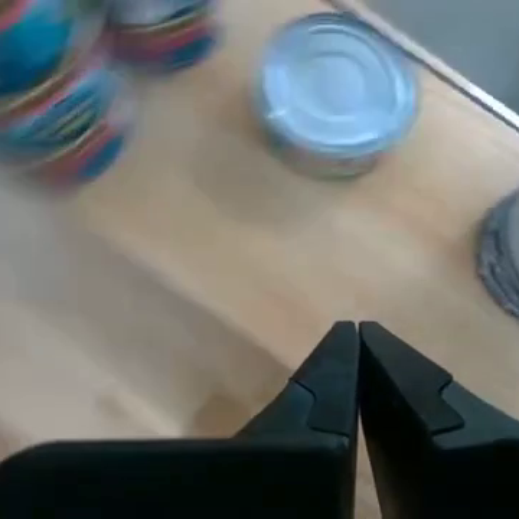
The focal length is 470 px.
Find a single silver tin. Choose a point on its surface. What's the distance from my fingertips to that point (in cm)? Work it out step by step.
Where the fingertips would meet: at (361, 341), depth ≈ 10.9 cm
Single silver tin: at (335, 94), depth ≈ 25.1 cm
Forward = object depth - fingertip depth = 25.1 - 10.9 = 14.2 cm
Right of the fingertips ≈ 0.0 cm
Down from the fingertips ≈ -10.9 cm
Straight-line distance = sqrt(forward^2 + right^2 + down^2) = sqrt(14.2^2 + 0.0^2 + (-10.9)^2) = 17.9 cm
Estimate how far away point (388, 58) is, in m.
0.268
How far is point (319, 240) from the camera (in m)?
0.259
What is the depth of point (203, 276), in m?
0.247
